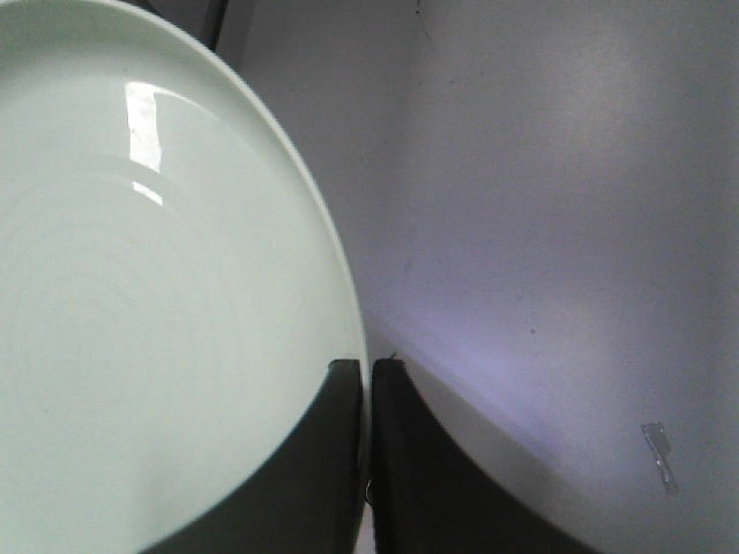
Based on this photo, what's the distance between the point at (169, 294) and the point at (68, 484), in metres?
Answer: About 0.062 m.
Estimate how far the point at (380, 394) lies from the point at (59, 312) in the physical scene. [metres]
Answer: About 0.105 m.
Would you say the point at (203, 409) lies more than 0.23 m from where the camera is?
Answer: No.
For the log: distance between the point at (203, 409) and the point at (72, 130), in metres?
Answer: About 0.081 m.
